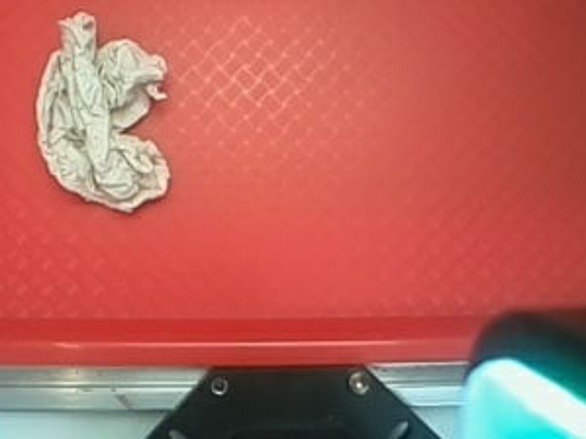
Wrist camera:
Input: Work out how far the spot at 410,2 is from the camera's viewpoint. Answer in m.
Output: 0.308m
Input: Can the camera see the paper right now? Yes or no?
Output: yes
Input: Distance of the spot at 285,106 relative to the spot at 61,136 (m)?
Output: 0.104m
